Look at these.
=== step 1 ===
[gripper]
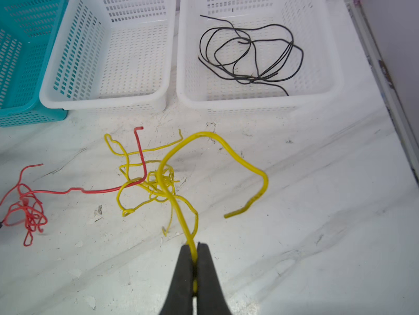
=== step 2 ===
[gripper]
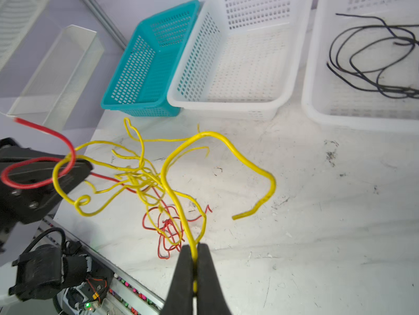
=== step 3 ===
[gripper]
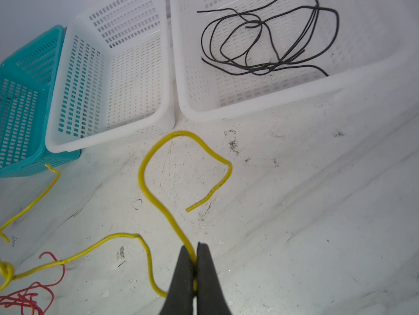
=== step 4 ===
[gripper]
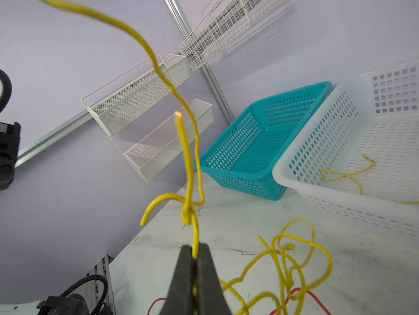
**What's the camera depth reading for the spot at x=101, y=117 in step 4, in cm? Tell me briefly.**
I'd estimate 42 centimetres.

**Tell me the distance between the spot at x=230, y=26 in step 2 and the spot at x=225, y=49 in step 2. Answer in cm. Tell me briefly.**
Best guess: 7 centimetres.

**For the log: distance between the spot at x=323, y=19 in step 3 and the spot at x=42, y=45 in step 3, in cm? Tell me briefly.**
66 centimetres or so.

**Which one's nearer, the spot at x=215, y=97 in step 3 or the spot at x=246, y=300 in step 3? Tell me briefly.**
Closer: the spot at x=246, y=300 in step 3

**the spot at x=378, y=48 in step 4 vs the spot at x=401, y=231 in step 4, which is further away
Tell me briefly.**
the spot at x=378, y=48 in step 4

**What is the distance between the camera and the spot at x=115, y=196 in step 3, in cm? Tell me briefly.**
That's 36 centimetres.

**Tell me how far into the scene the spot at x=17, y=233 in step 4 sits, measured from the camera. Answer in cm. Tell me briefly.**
46 centimetres.

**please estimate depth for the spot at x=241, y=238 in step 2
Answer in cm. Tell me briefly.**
The depth is 34 centimetres.

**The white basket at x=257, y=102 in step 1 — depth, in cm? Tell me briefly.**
Depth: 28 centimetres.

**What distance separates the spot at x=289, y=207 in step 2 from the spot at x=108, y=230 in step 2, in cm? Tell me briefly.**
Roughly 45 centimetres.

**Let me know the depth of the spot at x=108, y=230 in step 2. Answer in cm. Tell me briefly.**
Roughly 46 centimetres.

